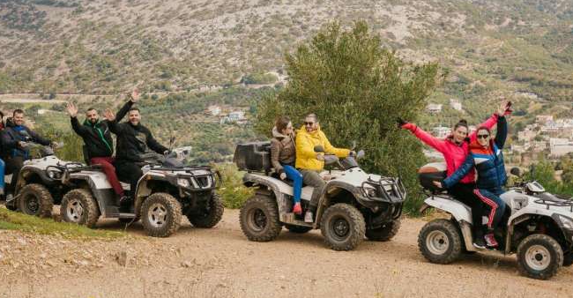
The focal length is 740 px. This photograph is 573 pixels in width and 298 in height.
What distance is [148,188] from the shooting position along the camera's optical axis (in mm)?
13201

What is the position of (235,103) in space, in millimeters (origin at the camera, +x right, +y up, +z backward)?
(-4955, 4447, -72358)

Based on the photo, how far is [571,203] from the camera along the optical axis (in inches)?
404

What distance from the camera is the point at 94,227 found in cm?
1336

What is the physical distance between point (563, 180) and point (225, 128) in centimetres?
3987

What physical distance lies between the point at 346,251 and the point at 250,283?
255 centimetres

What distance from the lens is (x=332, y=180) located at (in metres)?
12.0

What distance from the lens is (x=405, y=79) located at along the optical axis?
2444 centimetres

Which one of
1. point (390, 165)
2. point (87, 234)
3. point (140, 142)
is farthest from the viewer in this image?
point (390, 165)

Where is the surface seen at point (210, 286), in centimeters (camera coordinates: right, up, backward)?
(-95, -171, -925)

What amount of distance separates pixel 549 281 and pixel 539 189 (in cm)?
130

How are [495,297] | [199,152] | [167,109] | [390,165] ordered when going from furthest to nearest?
1. [167,109]
2. [199,152]
3. [390,165]
4. [495,297]

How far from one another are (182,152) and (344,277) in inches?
216

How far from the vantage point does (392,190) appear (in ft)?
39.4

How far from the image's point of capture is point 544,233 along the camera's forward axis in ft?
34.5

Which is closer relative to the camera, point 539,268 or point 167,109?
point 539,268

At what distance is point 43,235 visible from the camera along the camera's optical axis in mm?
10509

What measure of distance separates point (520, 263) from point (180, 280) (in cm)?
467

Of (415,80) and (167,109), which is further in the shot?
(167,109)

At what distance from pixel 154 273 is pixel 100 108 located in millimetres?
58397

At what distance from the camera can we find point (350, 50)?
23.1m

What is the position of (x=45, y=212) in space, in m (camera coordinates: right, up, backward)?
(-4.55, -1.20, -14.05)
